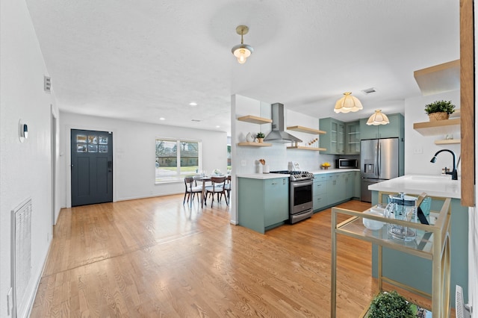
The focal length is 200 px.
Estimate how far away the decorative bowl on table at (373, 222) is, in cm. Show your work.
Edges: (362, 222), (384, 223)
Real size ≈ 12.2 cm
Apparent size = sqrt((384 - 362)^2 + (223 - 222)^2) = 22 px
Depth = focal length * real size / apparent size = 200 * 12.2 / 22 = 110.9 cm
